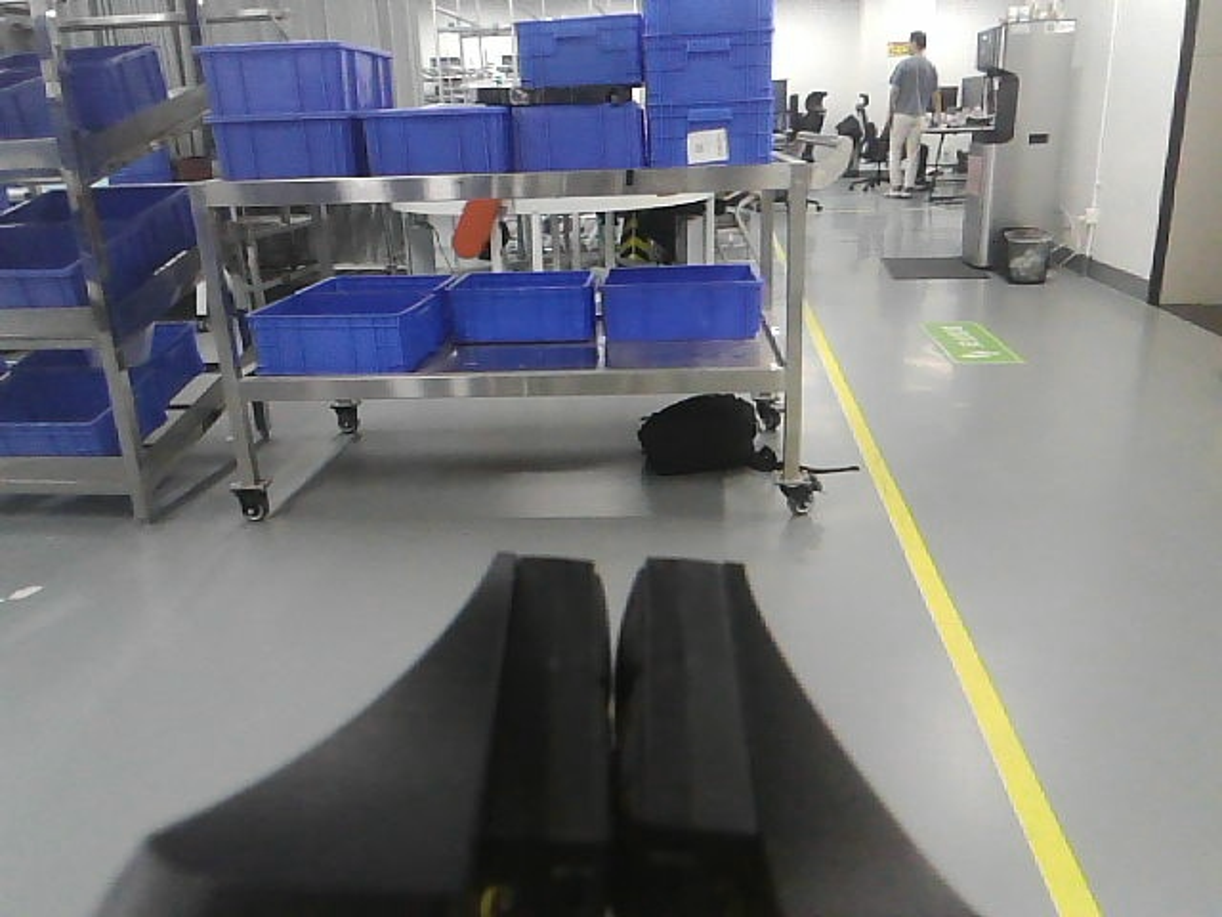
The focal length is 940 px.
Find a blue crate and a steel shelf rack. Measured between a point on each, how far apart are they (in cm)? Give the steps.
Blue crate: at (592, 48), depth ≈ 225.0 cm
Steel shelf rack: at (73, 157), depth ≈ 216.6 cm
Difference across the image ≈ 121.5 cm
Depth difference = 225.0 - 216.6 = 8.4 cm
Distance = sqrt(difference across the image^2 + depth difference^2) = sqrt(121.5^2 + 8.4^2) = 121.8 cm
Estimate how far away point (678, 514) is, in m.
2.34
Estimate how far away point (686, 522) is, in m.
2.30
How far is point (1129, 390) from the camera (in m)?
3.20
